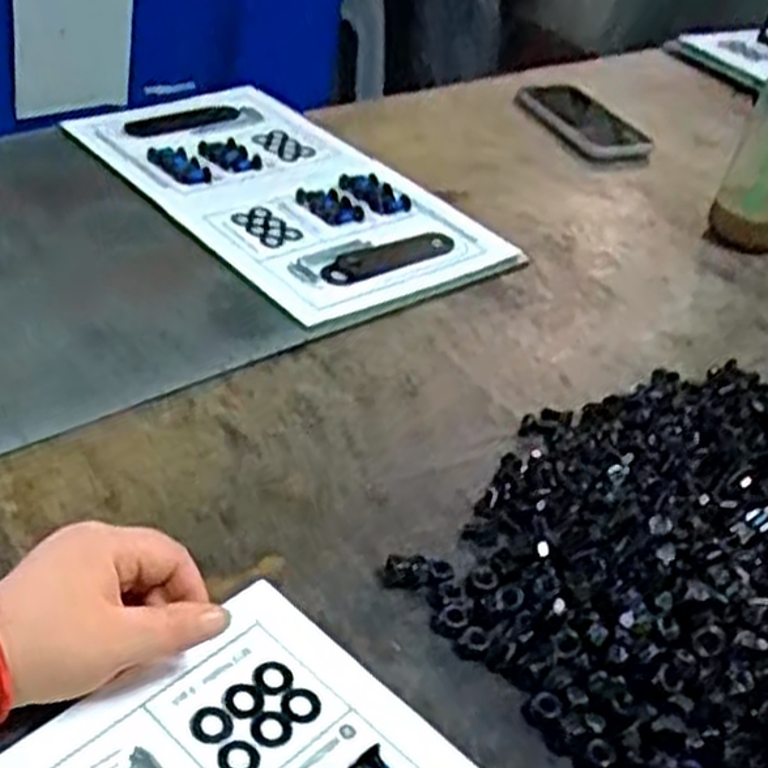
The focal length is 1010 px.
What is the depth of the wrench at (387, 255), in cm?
80.8
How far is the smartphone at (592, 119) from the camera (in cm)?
105.0
